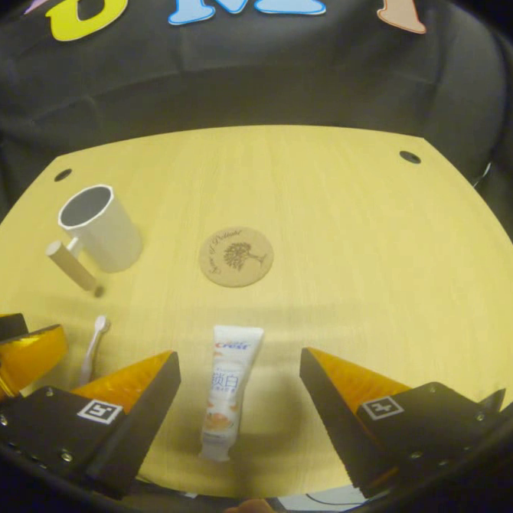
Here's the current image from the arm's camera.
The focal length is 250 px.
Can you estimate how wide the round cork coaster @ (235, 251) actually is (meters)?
Somewhere near 0.090 meters.
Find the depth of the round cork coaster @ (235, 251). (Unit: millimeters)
About 303 millimeters from the camera.
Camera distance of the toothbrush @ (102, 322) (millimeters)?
Close to 231 millimeters.
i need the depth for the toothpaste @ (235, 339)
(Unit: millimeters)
It's about 207 millimeters away.
